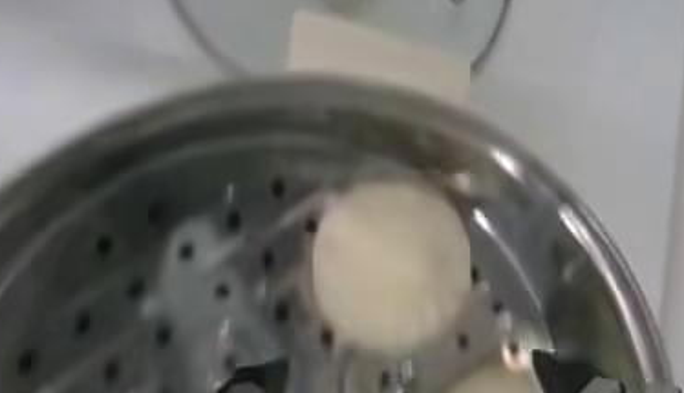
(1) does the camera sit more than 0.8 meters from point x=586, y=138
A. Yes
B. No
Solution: B
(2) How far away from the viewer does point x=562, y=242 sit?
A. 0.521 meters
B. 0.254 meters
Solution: B
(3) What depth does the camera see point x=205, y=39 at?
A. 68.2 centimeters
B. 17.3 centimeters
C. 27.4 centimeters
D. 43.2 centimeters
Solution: D
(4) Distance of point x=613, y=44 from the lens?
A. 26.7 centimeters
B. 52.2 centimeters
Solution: B
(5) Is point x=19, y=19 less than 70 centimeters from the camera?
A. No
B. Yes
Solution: B
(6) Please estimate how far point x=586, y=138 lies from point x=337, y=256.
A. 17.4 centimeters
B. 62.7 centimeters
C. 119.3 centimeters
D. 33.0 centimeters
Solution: D
